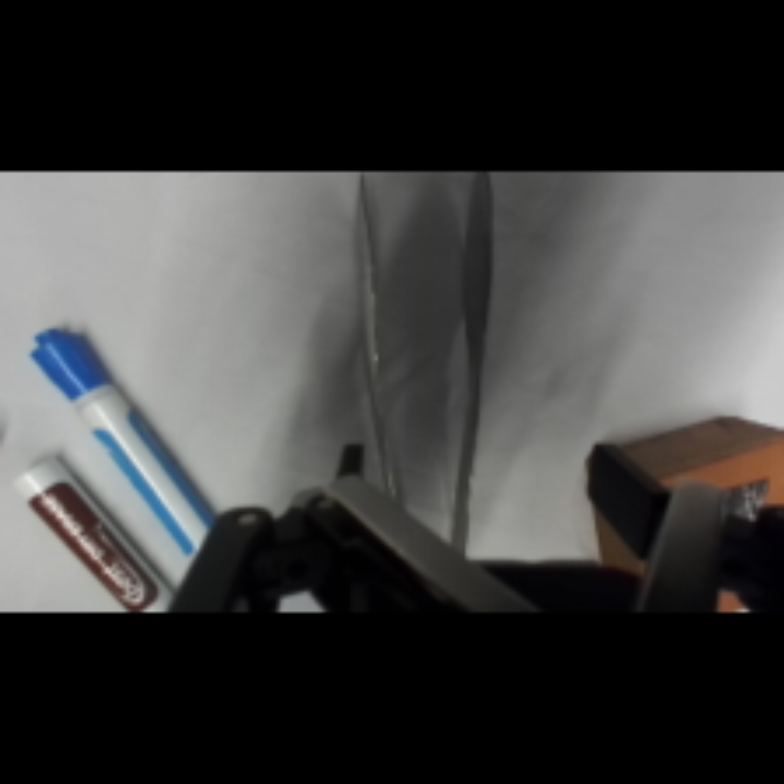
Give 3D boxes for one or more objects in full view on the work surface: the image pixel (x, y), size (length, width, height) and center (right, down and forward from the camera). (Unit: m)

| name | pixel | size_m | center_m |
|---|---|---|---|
| blue and white marker | [71, 362] | [0.111, 0.020, 0.016] | [-0.116, 0.022, 0.192] |
| brown glue stick | [50, 488] | [0.086, 0.019, 0.016] | [-0.134, 0.069, 0.197] |

